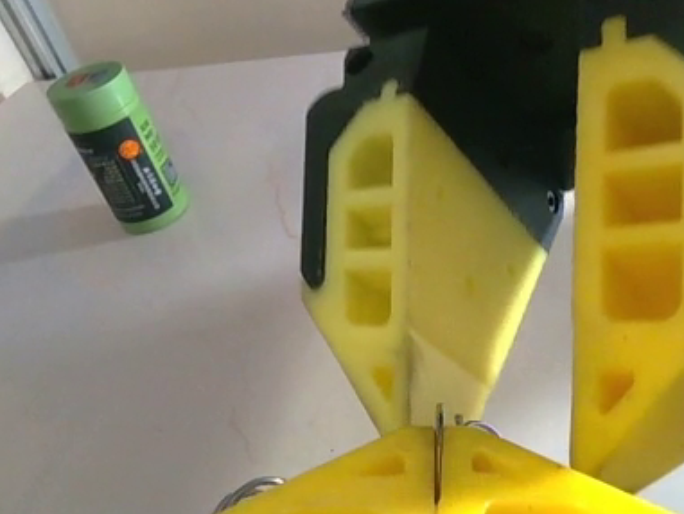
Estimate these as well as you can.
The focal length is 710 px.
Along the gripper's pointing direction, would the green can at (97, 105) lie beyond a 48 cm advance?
no
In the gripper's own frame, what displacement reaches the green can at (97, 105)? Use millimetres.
204 mm left, 58 mm down and 338 mm forward
